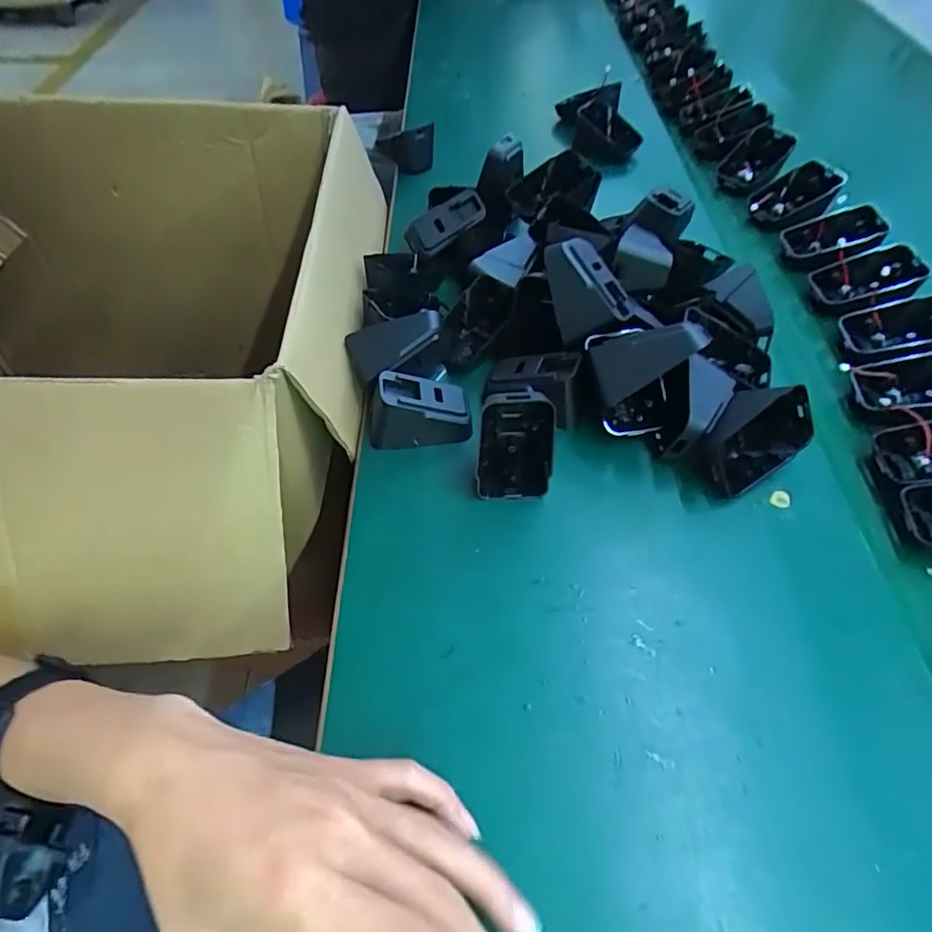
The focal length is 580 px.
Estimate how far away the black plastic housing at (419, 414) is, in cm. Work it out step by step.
Edge pixels: (367, 416), (470, 416)
True size ~ 6.8 cm
Size in the image = 470 - 367 = 103 px
Distance from the camera = focal length * true size / size in the image = 580 * 6.8 / 103 = 38.3 cm
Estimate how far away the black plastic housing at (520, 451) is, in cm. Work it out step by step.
Edge pixels: (515, 391), (515, 499)
True size ~ 6.5 cm
Size in the image = 499 - 391 = 108 px
Distance from the camera = focal length * true size / size in the image = 580 * 6.5 / 108 = 34.9 cm
